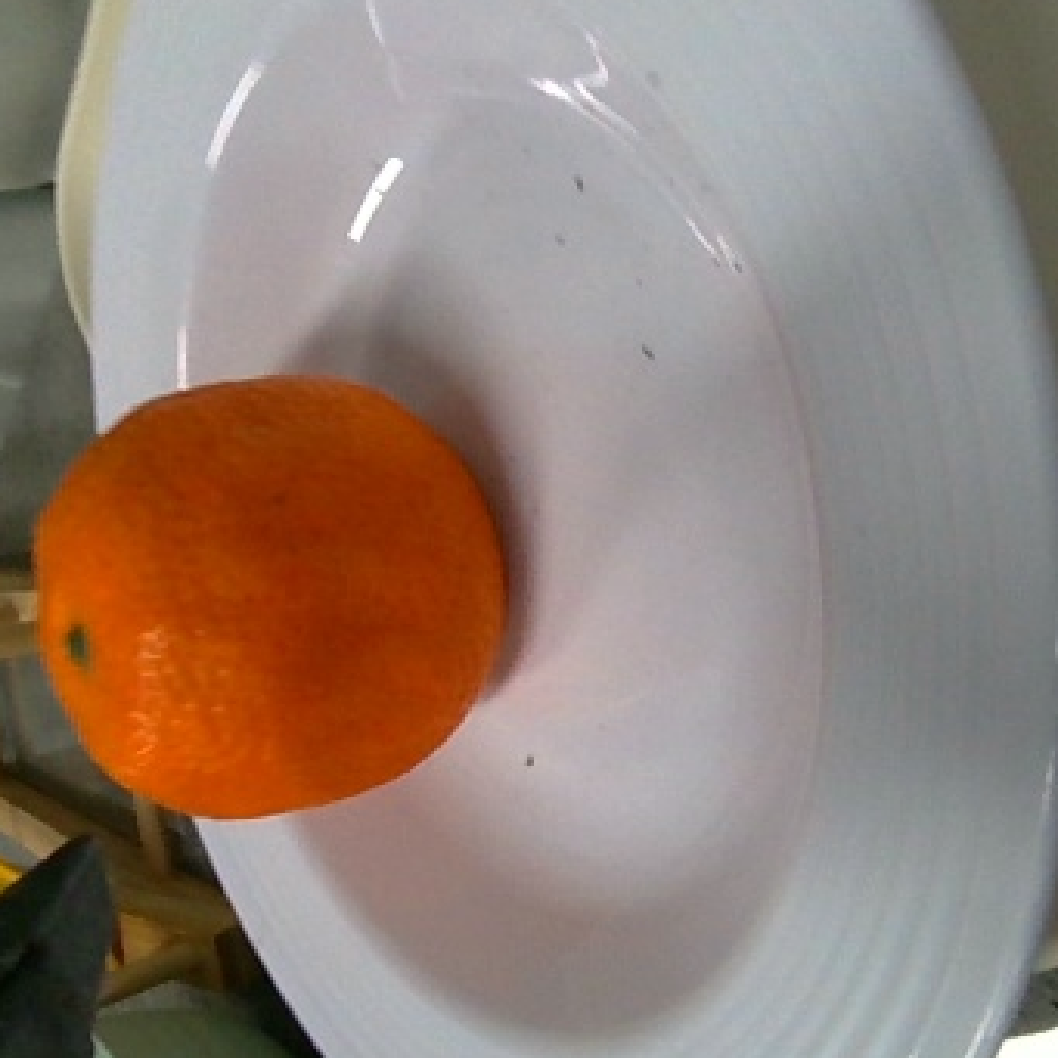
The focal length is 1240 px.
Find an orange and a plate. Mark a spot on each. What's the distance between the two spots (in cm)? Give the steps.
Orange: pixel (268, 560), depth ≈ 18.2 cm
Plate: pixel (578, 141), depth ≈ 17.7 cm
Offset across the image ≈ 7.5 cm
Depth offset = 18.2 - 17.7 = 0.5 cm
Total distance = √(offset across the image² + depth offset²) = √(7.5² + 0.5²) = 7.5 cm
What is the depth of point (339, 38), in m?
0.201
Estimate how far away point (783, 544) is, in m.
0.166
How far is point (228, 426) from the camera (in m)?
0.192
